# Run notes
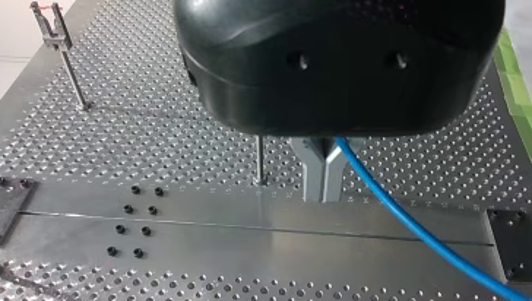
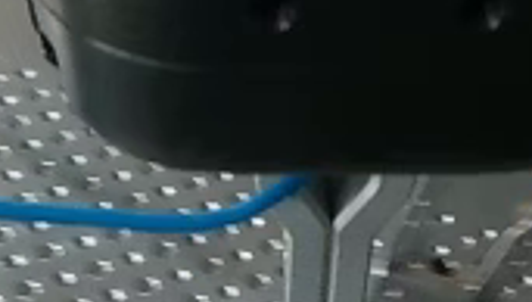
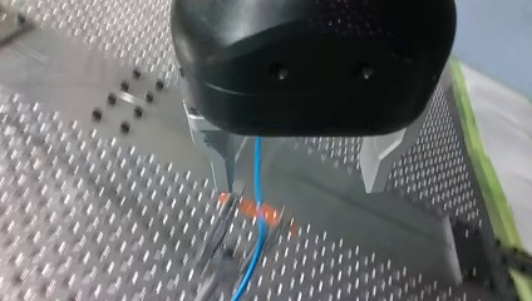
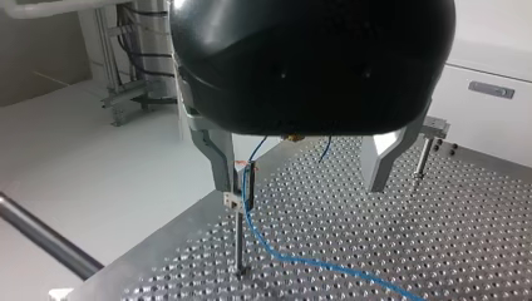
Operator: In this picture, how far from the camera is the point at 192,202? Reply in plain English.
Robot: Depth: 1641 millimeters.
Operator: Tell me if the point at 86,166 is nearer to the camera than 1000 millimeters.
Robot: Nope
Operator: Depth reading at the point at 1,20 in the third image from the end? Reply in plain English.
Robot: Estimated at 452 millimeters.
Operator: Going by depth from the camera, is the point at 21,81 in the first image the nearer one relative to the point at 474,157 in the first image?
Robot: Nope
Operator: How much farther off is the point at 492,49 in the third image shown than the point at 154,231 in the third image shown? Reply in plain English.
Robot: By about 764 millimeters.
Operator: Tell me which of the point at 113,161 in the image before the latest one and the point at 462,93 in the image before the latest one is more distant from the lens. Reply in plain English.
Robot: The more distant is the point at 462,93 in the image before the latest one.
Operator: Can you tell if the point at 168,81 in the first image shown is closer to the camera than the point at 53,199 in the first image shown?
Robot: Nope
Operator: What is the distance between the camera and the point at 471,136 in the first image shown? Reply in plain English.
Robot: It's 644 millimeters away.
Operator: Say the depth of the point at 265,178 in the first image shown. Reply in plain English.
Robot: It's 594 millimeters away.
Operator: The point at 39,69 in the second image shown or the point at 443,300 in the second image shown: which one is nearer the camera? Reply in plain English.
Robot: That's the point at 443,300 in the second image shown.
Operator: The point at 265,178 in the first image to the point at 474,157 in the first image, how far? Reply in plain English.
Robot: Approximately 298 millimeters.
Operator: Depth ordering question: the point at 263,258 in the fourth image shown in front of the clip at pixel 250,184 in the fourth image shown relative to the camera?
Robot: Nope
